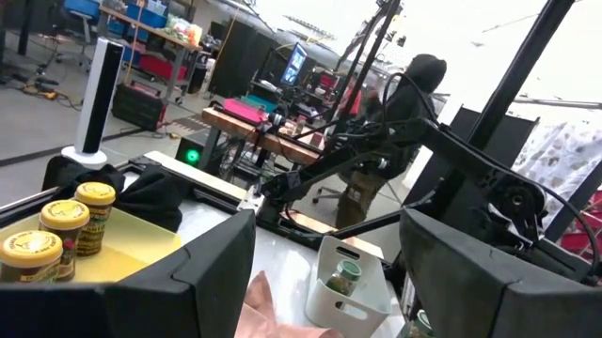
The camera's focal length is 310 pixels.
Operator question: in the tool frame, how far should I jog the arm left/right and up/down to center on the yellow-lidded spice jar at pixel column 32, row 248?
Left: 29.5 centimetres, then down: 12.9 centimetres
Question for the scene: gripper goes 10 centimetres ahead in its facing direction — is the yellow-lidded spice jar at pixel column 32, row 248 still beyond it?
Yes
